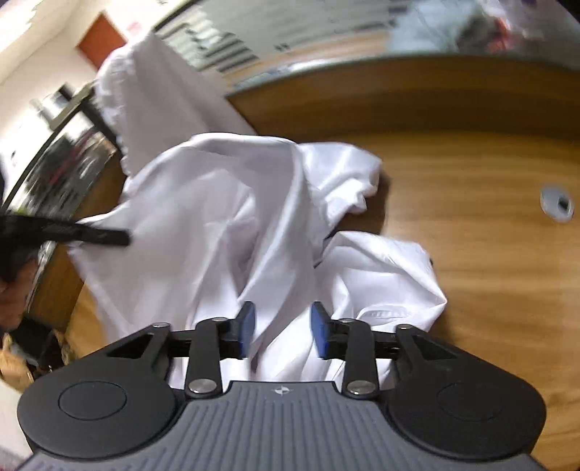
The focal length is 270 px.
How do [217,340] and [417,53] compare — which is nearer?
[217,340]

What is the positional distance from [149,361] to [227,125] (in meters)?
0.477

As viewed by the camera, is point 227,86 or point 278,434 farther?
point 227,86

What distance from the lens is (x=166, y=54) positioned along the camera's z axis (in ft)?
1.114

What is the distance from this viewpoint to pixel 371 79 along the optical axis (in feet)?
1.119

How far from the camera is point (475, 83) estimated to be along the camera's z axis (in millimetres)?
277

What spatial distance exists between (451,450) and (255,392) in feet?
0.144

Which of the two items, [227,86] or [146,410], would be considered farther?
[227,86]

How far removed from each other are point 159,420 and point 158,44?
0.522m

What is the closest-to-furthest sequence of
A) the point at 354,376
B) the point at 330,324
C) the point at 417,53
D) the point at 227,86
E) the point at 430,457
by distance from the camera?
1. the point at 430,457
2. the point at 354,376
3. the point at 330,324
4. the point at 417,53
5. the point at 227,86

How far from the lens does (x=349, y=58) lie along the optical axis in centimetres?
32.2

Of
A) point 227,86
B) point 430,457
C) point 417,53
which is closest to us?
point 430,457

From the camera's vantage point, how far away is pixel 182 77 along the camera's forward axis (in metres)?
0.377

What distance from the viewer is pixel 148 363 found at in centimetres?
5.9

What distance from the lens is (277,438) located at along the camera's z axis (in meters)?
0.040

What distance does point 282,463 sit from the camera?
0.035 m

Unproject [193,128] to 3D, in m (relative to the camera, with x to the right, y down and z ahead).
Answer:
(-0.184, -0.222, 0.441)

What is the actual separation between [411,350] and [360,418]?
34 mm

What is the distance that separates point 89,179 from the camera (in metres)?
0.608

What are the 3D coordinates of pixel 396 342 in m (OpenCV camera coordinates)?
(0.034, 0.031, 0.081)

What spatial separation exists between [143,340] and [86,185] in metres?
0.792

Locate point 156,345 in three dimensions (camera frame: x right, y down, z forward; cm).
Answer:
(-4.2, 3.0, 7.1)

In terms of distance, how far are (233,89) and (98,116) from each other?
49.7 cm
